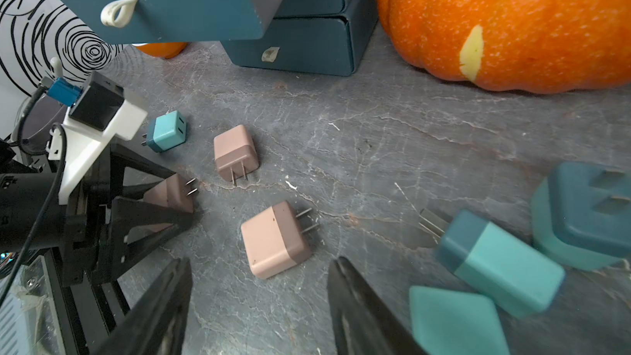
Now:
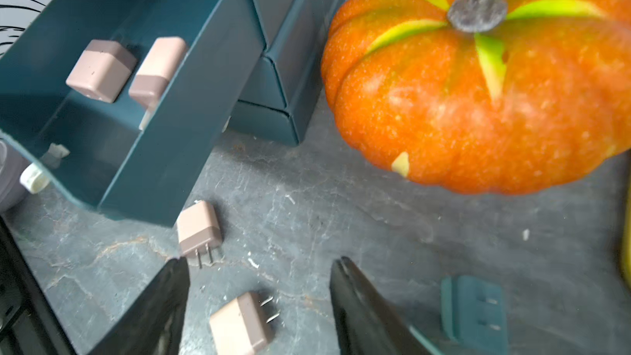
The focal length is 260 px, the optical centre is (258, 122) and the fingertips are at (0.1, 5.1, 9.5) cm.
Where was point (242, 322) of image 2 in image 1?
[276, 226]
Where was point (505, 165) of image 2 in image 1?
[626, 7]
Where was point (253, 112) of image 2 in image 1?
[303, 31]
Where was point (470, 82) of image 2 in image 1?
out of view
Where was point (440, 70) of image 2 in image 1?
out of view
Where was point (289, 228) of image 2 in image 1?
[333, 152]
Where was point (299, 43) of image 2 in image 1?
out of view
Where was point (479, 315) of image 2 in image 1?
[595, 199]
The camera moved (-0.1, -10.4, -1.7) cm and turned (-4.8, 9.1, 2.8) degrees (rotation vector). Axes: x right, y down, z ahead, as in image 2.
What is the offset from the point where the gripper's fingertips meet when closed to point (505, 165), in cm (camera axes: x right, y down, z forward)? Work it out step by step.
Match in image 1: (626, 7)
Lens distortion: small
Without the rotation = (626, 7) rotated by (4.8, -9.1, -2.8) degrees = (529, -11)
Shift in y = -11 - 165 = -176 px
Pixels from centre = -11 - 122 = -133 px
Depth = (focal length * move down - pixels from centre * move ahead) / shift = (260 * (-10.4) - (-133) * (-1.7)) / (-176) = (-2704 - 226.1) / (-176) = -2930.1 / (-176) = 16.6 cm
Right of the camera = (x - centre x) * depth / focal length = (505 - 258) * 16.6 / 260 = 15.8 cm
Down from the camera = (y - centre y) * depth / focal length = (165 - 122) * 16.6 / 260 = 2.7 cm
From the fingertips = (right, down, depth) - fingertips = (15.8, 2.7, 16.6) - (0.1, 5.1, 9.5) = (15.7, -2.4, 7.1) cm
Is that point where the fingertips would close? no
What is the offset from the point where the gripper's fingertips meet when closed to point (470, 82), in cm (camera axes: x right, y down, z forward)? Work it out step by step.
Match in image 1: out of view, so can't triangulate
Depth ~ 17.2 cm
Right of the camera ~ 14.1 cm
Down from the camera ~ -2.5 cm
From the fingertips = (right, down, depth) - fingertips = (14.1, -2.5, 17.2) - (0.1, 5.1, 9.5) = (14.0, -7.6, 7.7) cm
Is that point where the fingertips would close? no
